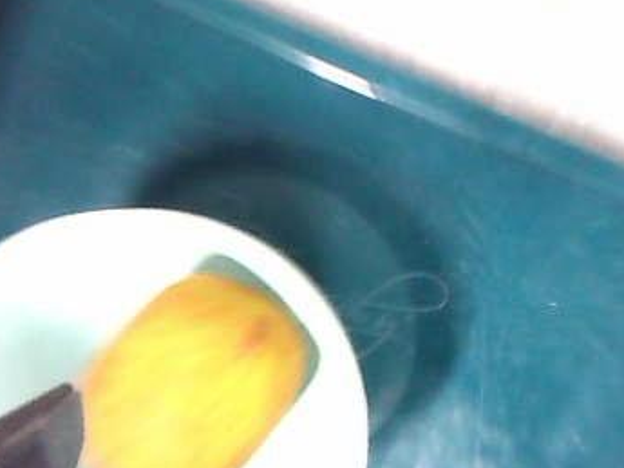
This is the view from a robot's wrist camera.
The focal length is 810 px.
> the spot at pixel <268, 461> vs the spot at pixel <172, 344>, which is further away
spot at pixel <268, 461>
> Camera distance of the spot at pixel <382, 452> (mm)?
267
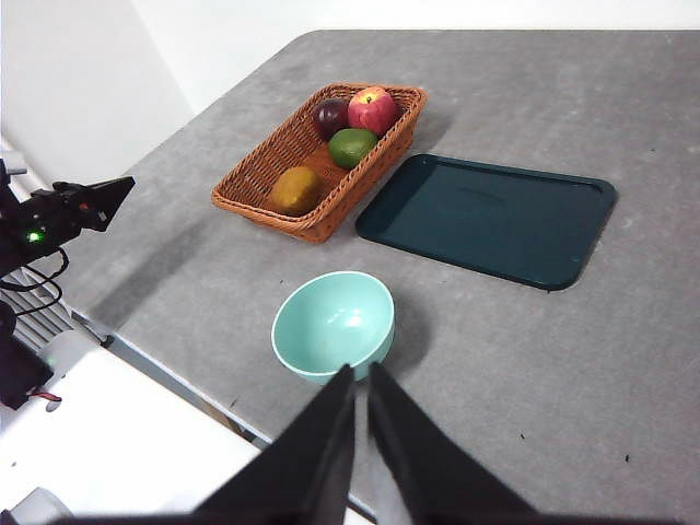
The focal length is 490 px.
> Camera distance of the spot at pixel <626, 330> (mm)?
430
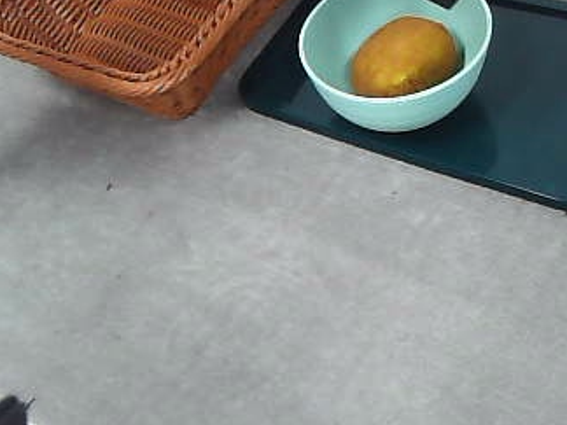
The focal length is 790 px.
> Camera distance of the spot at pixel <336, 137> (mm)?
526
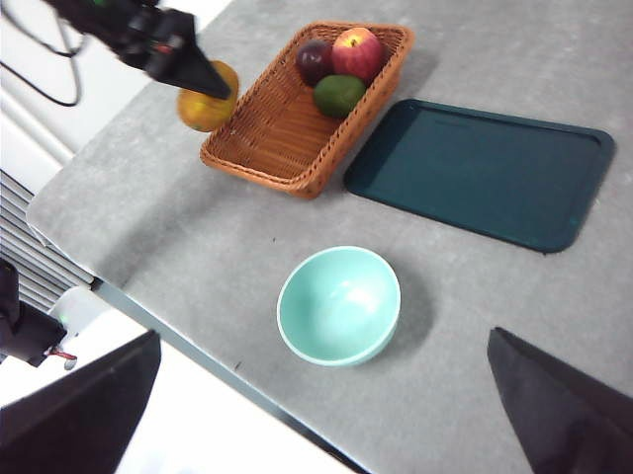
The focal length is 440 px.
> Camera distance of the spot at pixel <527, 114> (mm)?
532
